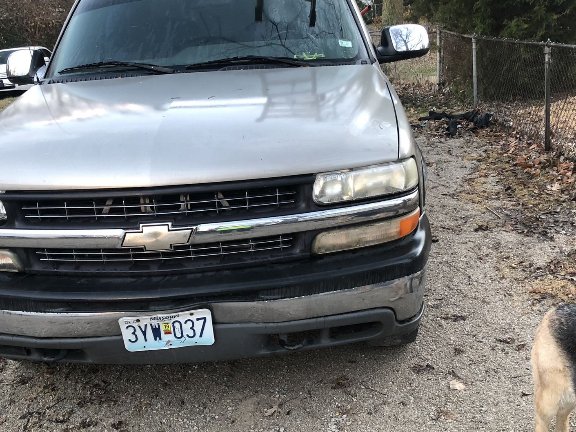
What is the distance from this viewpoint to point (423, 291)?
2.59 metres

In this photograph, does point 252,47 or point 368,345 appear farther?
point 252,47

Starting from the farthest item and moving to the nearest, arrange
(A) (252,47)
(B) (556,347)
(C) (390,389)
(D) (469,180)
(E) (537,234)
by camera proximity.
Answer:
1. (D) (469,180)
2. (E) (537,234)
3. (A) (252,47)
4. (C) (390,389)
5. (B) (556,347)

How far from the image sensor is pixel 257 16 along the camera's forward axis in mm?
3771

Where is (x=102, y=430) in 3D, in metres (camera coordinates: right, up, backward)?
(-0.91, -1.05, -2.72)

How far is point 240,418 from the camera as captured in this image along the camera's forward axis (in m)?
2.74

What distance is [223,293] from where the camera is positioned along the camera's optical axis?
235 cm

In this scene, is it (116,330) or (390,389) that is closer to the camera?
(116,330)

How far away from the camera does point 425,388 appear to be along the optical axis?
2.85 metres

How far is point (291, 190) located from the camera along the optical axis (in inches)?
95.5

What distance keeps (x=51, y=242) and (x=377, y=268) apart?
140cm

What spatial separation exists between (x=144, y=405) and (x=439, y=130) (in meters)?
7.01

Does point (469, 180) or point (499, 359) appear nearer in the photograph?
point (499, 359)

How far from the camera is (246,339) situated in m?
2.43

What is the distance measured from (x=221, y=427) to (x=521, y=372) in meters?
1.58

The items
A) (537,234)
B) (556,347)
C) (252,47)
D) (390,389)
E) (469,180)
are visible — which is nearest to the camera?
(556,347)

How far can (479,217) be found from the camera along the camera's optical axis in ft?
16.8

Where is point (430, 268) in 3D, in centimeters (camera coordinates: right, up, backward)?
(105, -39, -414)

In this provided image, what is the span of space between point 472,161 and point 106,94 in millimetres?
5022

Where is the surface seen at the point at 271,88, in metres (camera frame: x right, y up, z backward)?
(-0.09, 0.67, -3.02)

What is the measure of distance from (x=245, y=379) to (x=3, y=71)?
55.9 ft

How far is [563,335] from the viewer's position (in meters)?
2.26

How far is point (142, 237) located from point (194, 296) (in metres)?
0.33
